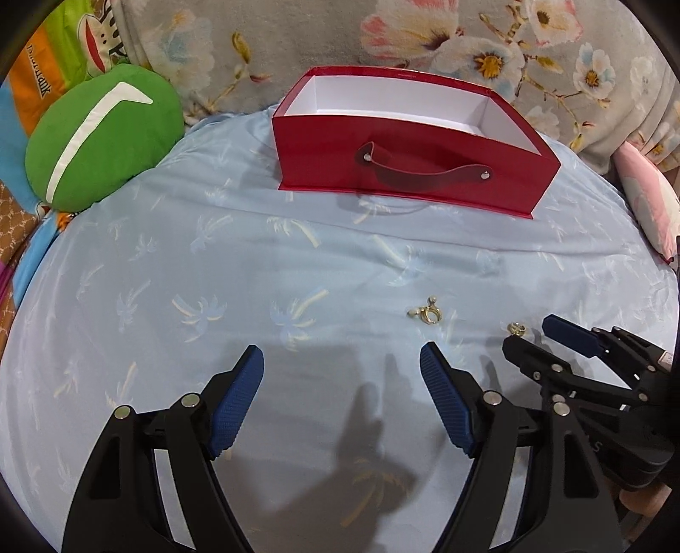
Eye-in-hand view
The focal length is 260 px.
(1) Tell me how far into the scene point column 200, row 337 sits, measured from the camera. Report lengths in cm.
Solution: 16.7 cm
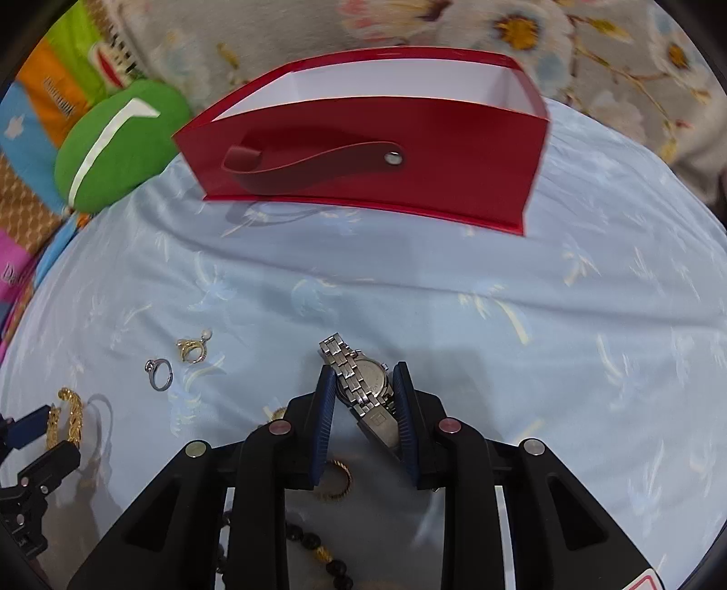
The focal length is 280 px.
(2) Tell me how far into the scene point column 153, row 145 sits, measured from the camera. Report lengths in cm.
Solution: 38.4 cm
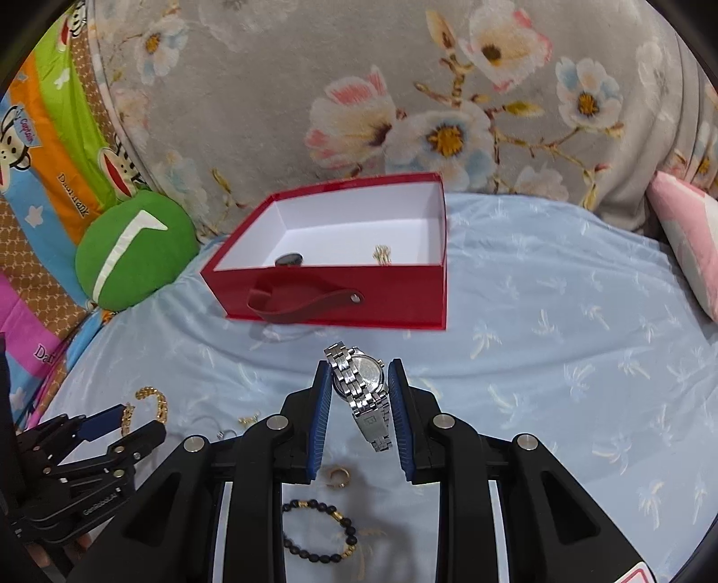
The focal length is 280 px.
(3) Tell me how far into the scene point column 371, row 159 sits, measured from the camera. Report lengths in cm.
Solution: 48.3 cm
